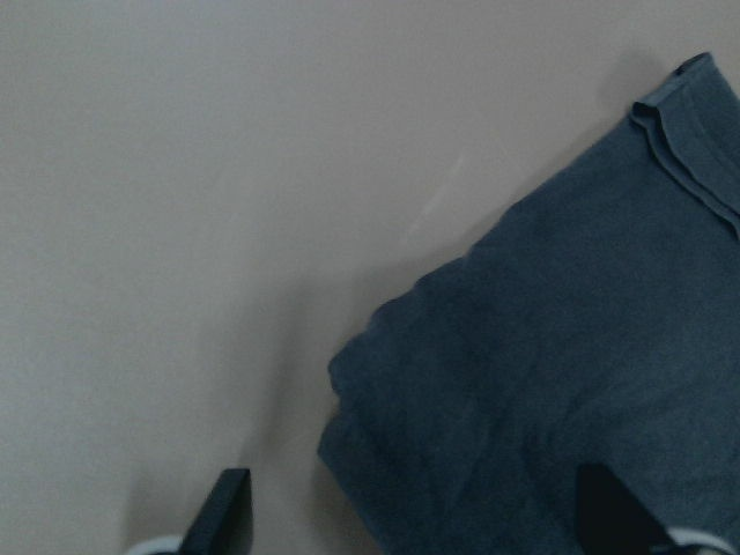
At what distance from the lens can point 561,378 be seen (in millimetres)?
213

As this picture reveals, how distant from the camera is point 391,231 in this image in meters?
0.205

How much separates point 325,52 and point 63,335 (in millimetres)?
142

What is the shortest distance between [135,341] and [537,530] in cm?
15.8

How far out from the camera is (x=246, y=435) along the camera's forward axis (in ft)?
0.608

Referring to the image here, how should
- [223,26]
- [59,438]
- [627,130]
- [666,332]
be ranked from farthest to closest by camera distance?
[627,130], [666,332], [223,26], [59,438]

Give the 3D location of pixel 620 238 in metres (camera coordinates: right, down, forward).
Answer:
(0.110, -0.018, 0.237)

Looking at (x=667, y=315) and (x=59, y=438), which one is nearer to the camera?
(x=59, y=438)

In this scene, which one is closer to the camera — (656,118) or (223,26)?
(223,26)

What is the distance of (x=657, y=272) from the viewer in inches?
9.33

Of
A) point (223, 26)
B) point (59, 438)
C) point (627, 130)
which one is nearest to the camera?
point (59, 438)

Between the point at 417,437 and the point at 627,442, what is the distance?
86 mm

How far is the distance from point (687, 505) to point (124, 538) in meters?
0.211

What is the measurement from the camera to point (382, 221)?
0.671 ft

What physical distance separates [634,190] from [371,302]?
139 millimetres

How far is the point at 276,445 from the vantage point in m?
0.187

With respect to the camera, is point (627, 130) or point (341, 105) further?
point (627, 130)

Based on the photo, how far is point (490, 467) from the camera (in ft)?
0.656

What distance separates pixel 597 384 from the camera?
215mm

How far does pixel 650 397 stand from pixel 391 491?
0.114m

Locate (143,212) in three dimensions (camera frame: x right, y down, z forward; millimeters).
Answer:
(-76, -23, 181)

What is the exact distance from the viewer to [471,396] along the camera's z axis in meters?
0.205

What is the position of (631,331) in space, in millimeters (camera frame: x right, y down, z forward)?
(109, 21, 224)
